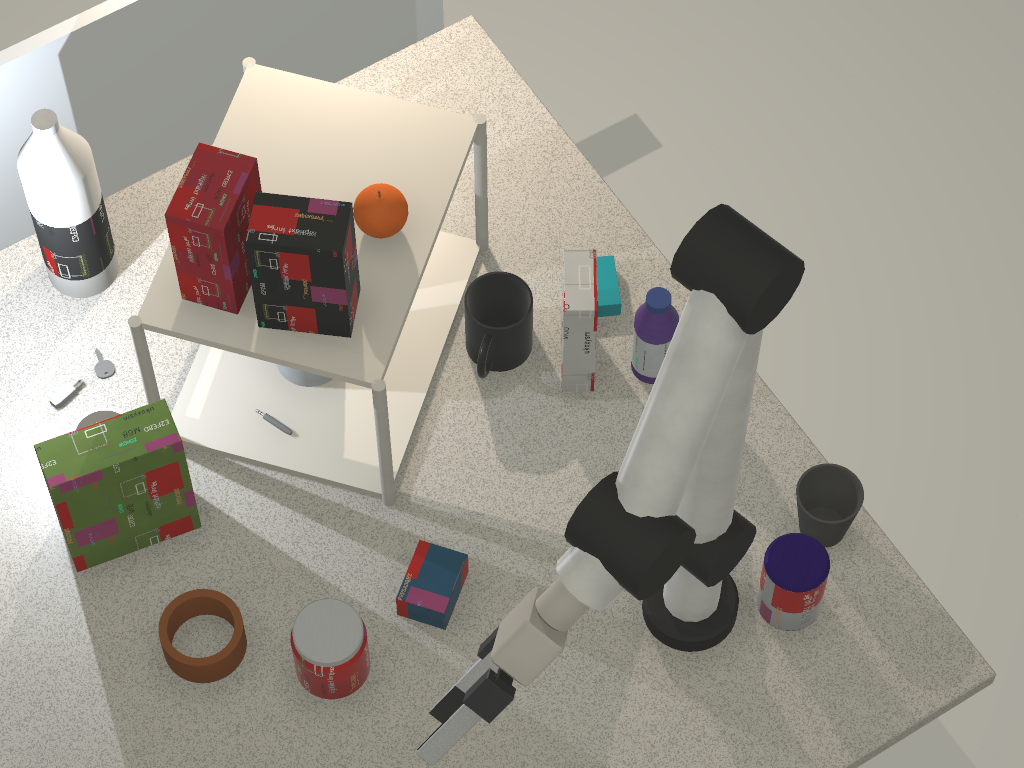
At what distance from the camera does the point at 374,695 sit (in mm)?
2911

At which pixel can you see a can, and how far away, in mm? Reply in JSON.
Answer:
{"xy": [793, 581], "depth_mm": 2861}

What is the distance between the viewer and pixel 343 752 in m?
2.876

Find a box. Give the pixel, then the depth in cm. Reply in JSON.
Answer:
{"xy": [213, 227], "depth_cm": 270.7}

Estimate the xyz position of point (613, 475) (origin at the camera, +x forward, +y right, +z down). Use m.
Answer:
(2.387, 0.094, 0.085)

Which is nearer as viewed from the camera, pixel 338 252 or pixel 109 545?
pixel 338 252

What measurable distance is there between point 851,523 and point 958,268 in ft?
3.461

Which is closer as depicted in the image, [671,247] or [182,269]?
[182,269]

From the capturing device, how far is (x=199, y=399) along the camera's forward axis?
121.74 inches

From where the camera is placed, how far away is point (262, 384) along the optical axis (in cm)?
310.3

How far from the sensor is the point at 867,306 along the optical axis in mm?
3891

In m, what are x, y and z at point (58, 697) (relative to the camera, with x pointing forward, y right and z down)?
(2.910, -0.512, 0.354)

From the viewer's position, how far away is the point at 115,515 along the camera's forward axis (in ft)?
9.565

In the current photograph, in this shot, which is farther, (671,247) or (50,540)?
(671,247)

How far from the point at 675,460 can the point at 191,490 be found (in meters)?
0.783

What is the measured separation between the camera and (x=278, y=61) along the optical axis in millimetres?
3410

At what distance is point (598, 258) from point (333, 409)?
1.252ft

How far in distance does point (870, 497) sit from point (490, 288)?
87.0 centimetres

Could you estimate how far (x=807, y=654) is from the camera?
293.6 cm
